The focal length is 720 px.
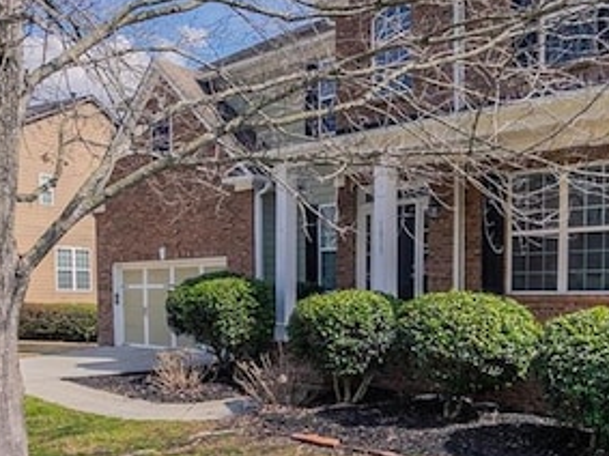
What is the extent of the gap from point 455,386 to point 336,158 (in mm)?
4026

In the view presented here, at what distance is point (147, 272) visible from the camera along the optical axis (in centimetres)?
1749

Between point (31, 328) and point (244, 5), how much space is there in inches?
834

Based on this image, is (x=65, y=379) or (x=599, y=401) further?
(x=65, y=379)

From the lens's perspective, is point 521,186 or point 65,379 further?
point 65,379

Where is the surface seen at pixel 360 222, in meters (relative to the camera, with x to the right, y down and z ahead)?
(0.96, -0.09, 12.02)

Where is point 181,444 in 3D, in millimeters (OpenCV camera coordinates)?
(-1240, 2245, 7850)

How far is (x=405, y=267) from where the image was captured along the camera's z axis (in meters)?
11.5

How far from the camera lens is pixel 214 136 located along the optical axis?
199 inches

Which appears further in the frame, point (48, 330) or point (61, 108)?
point (48, 330)

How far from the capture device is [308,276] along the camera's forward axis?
46.4 ft

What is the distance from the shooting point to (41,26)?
14.7 ft

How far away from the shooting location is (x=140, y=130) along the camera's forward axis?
5.55 metres

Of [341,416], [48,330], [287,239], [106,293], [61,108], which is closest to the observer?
[61,108]

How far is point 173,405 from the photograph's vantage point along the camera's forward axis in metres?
10.2

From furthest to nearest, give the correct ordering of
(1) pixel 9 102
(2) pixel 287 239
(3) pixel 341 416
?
(2) pixel 287 239, (3) pixel 341 416, (1) pixel 9 102

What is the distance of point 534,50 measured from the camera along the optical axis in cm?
536

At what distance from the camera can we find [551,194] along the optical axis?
30.9 ft

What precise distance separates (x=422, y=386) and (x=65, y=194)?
66.2ft

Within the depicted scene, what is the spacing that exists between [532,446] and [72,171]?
20593 mm

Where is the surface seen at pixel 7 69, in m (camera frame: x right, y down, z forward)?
(-1.91, -1.04, 4.95)

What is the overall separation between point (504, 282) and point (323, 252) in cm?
461

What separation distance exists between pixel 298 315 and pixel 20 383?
496cm
